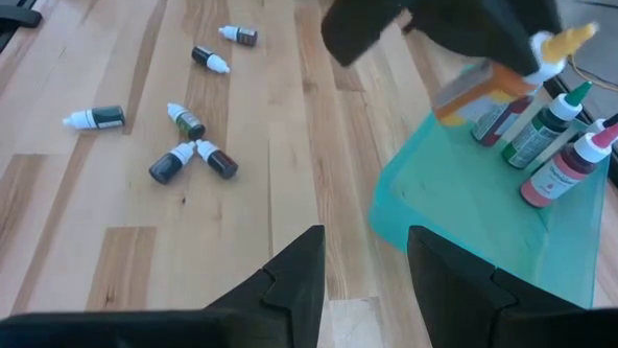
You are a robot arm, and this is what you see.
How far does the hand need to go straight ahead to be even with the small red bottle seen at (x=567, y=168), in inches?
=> 8.8 inches
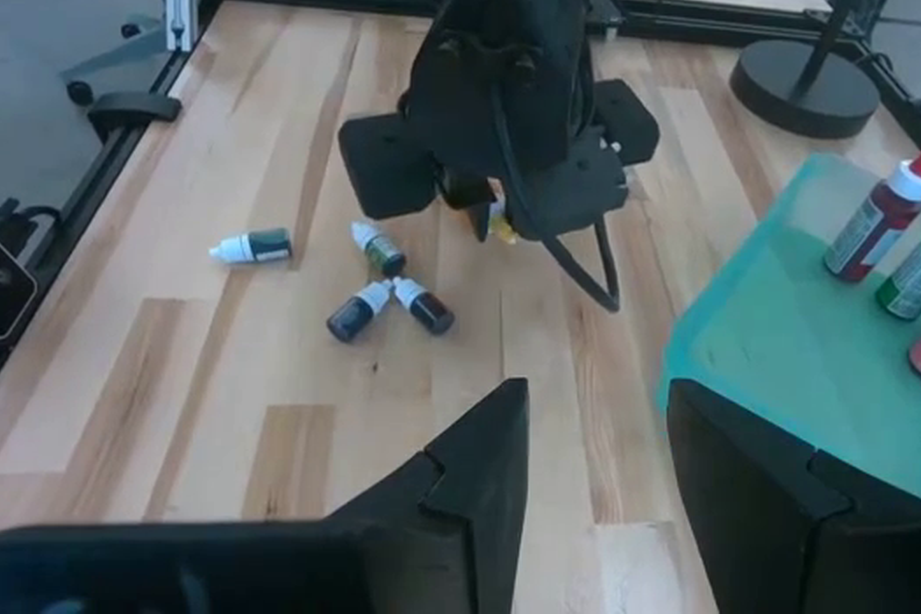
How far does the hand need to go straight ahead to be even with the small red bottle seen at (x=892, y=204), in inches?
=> 11.5 inches
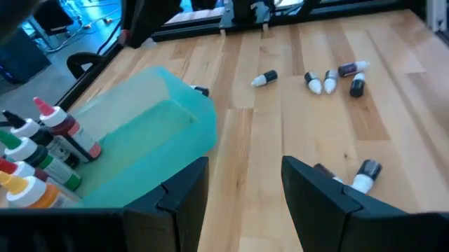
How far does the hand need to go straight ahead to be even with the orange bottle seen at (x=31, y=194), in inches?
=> 3.3 inches
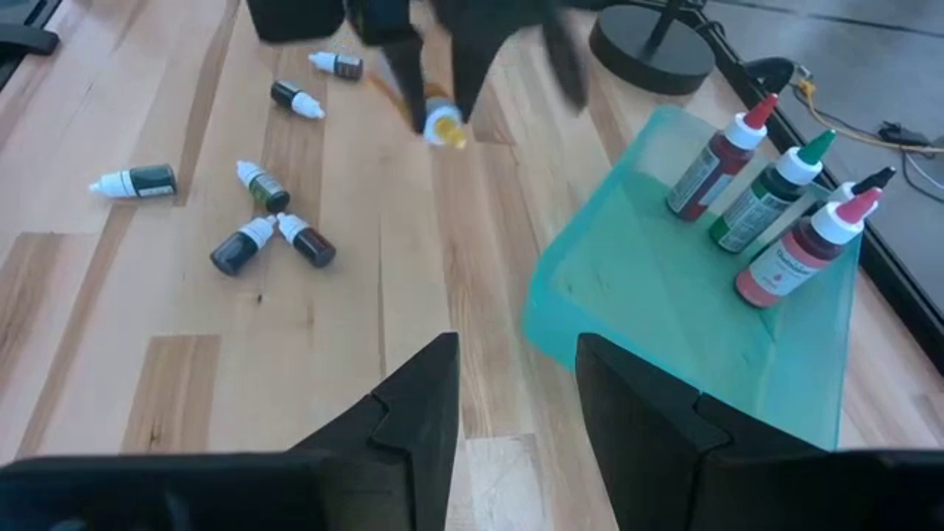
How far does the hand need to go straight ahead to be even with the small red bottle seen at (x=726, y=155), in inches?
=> 11.3 inches
